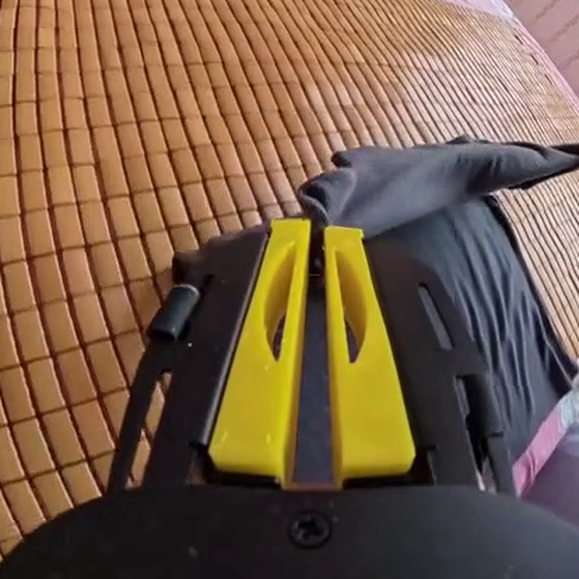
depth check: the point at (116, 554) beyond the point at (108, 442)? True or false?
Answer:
false
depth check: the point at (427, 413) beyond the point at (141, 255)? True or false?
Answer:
false
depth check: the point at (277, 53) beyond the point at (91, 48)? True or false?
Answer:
true
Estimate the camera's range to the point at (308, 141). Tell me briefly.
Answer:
Looks like 49.8 centimetres.
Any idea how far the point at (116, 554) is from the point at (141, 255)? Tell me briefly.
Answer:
Somewhere around 34.7 centimetres.
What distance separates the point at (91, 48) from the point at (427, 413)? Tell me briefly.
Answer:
About 54.4 centimetres, straight-line.
